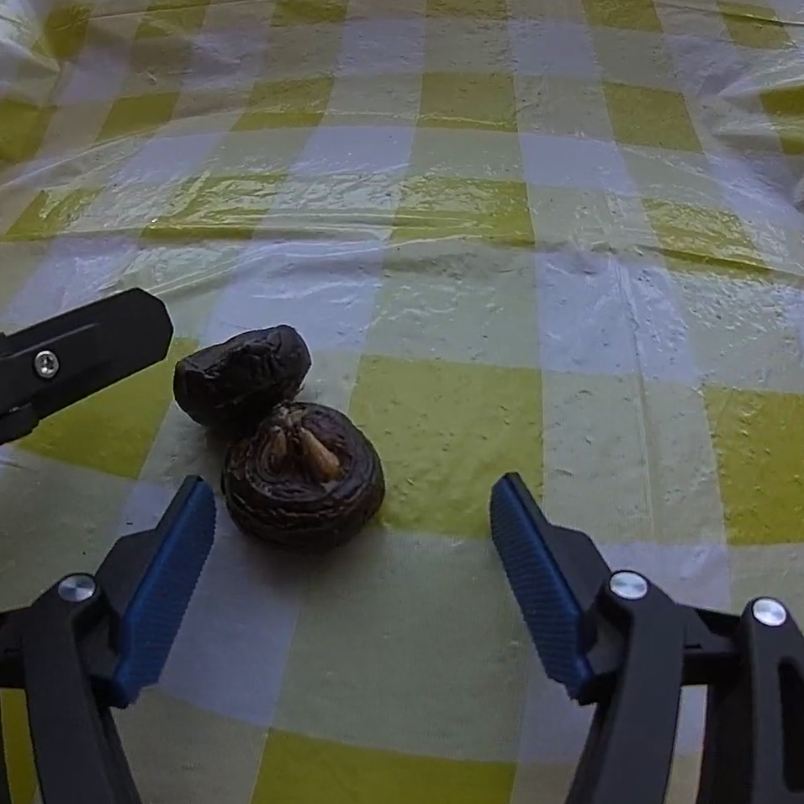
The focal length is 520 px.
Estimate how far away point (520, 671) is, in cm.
10.0
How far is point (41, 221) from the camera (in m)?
0.253
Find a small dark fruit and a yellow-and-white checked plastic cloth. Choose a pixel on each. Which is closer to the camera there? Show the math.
Small dark fruit: pixel (303, 483), depth: about 11.5 cm
Yellow-and-white checked plastic cloth: pixel (610, 198), depth: about 21.0 cm
Depths: 11.5 < 21.0
Answer: small dark fruit
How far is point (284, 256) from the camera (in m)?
0.202
